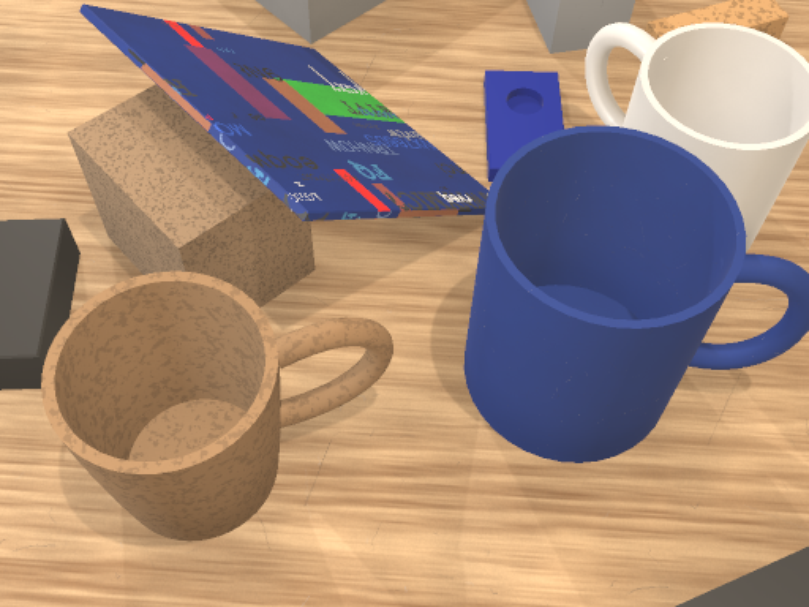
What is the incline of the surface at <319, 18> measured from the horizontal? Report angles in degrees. 90°
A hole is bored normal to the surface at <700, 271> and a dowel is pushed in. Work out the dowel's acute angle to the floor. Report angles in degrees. 0°
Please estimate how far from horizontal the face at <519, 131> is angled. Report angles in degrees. 0°
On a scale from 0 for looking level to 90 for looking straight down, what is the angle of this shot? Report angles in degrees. 56°
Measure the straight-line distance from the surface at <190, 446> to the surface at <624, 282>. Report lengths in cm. 18 cm
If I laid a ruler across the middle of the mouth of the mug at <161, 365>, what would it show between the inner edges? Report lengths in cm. 6 cm
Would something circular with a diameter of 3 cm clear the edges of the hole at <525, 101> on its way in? No
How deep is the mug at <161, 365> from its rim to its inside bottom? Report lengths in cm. 7 cm
